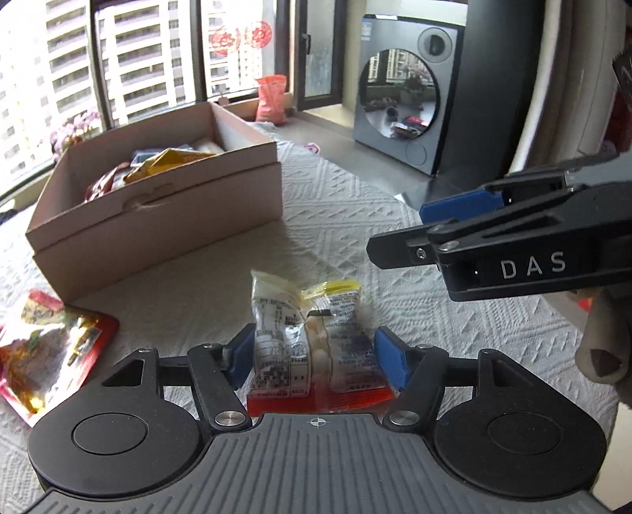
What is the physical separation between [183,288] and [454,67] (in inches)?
56.19

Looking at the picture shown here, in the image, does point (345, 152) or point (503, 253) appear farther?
point (345, 152)

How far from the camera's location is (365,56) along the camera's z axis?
137.3 cm

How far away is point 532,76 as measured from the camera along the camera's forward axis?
807mm

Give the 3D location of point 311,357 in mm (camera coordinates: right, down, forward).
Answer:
(-2, 40, 119)

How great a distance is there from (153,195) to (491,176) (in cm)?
142.1

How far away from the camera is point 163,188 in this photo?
0.171 m

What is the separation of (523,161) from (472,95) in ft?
1.240

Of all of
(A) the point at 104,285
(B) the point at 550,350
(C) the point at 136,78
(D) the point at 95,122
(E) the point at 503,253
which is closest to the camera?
(E) the point at 503,253

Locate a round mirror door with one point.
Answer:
[399, 99]

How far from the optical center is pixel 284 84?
6.242ft

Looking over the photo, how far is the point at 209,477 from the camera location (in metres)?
0.041

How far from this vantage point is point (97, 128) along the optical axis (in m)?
1.385

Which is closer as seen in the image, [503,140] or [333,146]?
[503,140]

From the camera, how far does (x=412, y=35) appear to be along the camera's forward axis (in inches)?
42.71

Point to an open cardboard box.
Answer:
[157, 213]

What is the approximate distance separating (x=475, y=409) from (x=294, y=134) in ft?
6.591

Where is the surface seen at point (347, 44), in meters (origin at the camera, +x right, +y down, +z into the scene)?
(0.182, -1.308, 1.441)

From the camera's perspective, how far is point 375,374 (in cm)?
11.8
